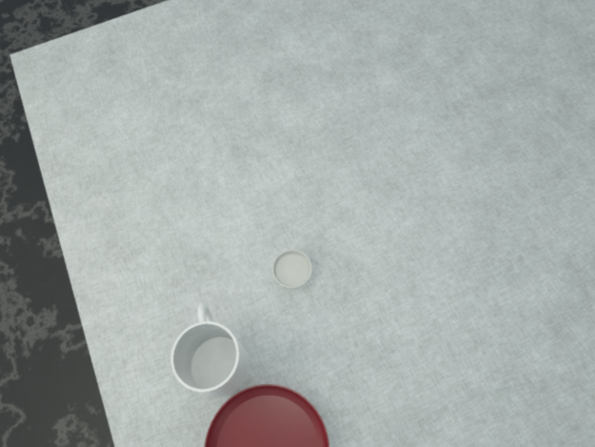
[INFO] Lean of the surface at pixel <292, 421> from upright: 90 deg
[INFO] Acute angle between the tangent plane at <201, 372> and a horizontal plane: 0 deg
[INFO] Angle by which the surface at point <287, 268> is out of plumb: 90 deg
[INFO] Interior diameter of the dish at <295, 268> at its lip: 0.06 meters
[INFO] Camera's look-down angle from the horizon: 68 deg
